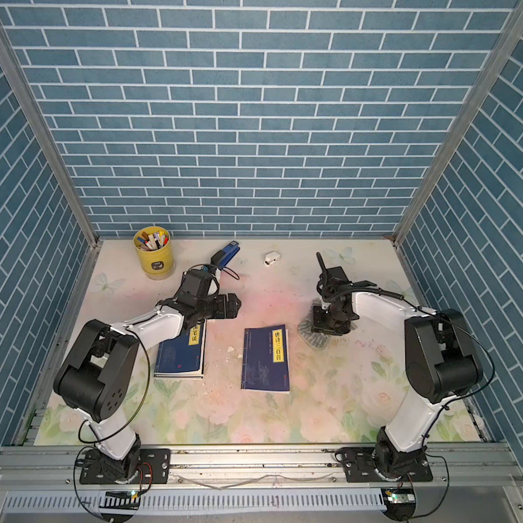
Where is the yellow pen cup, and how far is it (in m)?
(152, 244), 1.050 m
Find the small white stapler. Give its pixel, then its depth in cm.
(270, 258), 113.5 cm
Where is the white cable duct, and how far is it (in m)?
(324, 499), 0.716 m
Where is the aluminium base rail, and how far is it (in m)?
(11, 466), 0.769 m
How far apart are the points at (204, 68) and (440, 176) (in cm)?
80.0
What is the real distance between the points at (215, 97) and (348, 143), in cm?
42.2
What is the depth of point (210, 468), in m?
0.764
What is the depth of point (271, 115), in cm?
90.6
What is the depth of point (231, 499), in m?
0.716
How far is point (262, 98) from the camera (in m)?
0.872
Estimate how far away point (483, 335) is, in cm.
85.1
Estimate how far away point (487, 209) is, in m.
0.845
